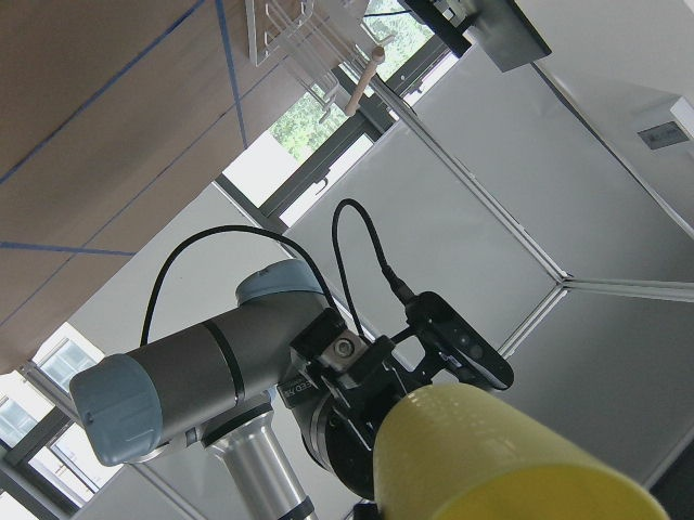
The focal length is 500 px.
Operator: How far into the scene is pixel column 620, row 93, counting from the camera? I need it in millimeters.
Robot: 2546mm
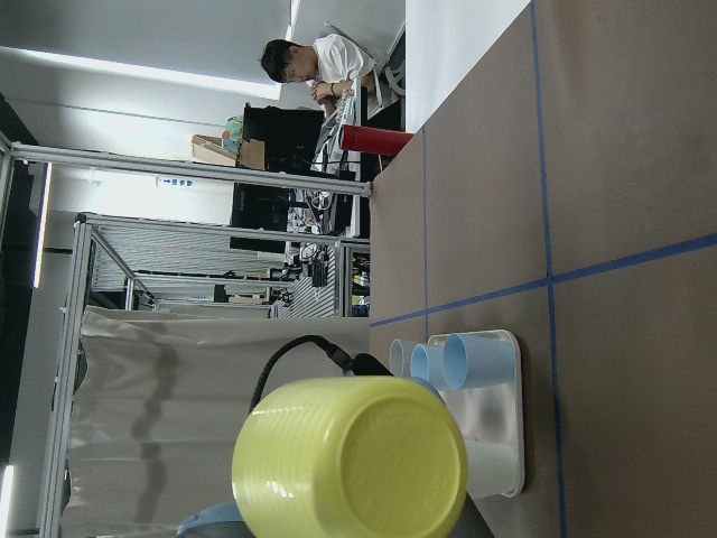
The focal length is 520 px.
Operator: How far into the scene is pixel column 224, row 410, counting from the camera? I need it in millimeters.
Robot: 1824mm
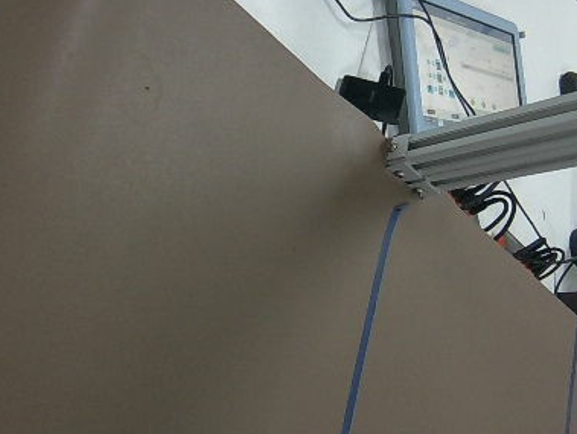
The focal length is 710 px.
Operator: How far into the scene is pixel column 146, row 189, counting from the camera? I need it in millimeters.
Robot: 477mm
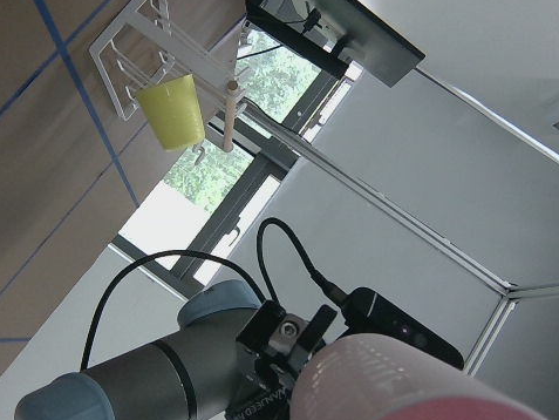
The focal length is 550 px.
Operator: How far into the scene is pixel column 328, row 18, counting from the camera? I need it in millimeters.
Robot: 1152mm
